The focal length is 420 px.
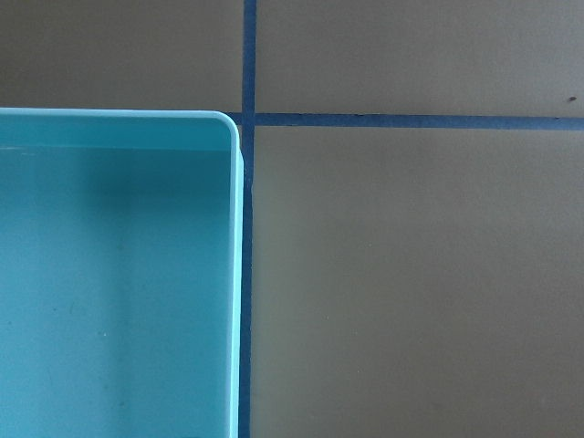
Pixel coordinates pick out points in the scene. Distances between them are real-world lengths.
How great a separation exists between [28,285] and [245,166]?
0.203m

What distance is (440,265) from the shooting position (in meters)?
0.352

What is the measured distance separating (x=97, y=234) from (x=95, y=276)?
35 mm

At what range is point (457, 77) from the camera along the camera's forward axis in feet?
1.136

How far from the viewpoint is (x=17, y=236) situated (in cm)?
34.5

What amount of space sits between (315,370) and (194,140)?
0.210 meters

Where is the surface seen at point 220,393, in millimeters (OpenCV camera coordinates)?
(-60, 146, 350)

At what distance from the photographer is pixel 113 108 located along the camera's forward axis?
0.345 m

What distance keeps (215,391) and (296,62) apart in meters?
0.279

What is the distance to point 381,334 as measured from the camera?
1.159 ft

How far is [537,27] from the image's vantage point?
1.133 ft

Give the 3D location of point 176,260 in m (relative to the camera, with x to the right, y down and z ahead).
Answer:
(-0.096, 0.035, 0.347)

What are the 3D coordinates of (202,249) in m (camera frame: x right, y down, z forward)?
(-0.075, 0.026, 0.347)

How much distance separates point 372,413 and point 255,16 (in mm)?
344

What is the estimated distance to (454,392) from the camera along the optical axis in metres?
0.355

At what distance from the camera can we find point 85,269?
346mm

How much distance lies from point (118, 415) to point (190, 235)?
0.161 metres

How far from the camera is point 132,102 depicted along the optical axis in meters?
0.345
